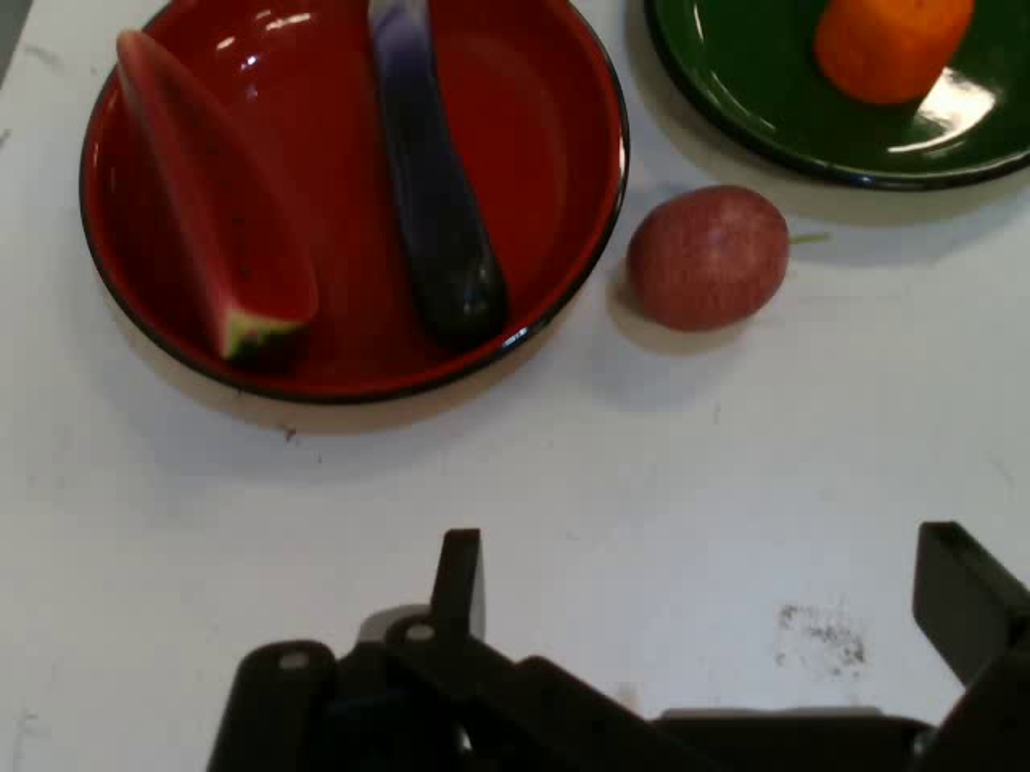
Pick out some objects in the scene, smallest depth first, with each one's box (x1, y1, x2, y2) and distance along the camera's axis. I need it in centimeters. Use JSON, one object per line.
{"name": "watermelon slice", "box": [117, 31, 319, 362], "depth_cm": 37.7}
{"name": "purple eggplant", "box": [369, 0, 509, 351], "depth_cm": 40.4}
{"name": "orange carrot piece", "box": [814, 0, 975, 105], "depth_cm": 43.9}
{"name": "green plate", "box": [645, 0, 1030, 190], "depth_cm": 47.2}
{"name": "red bowl", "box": [80, 0, 629, 402], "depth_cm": 47.6}

